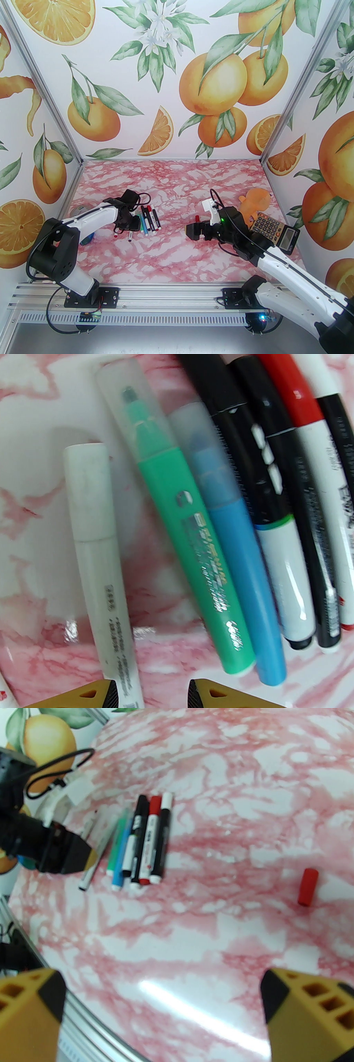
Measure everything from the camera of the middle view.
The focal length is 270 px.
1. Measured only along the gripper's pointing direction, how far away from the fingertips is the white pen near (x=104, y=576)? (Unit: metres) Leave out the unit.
0.015
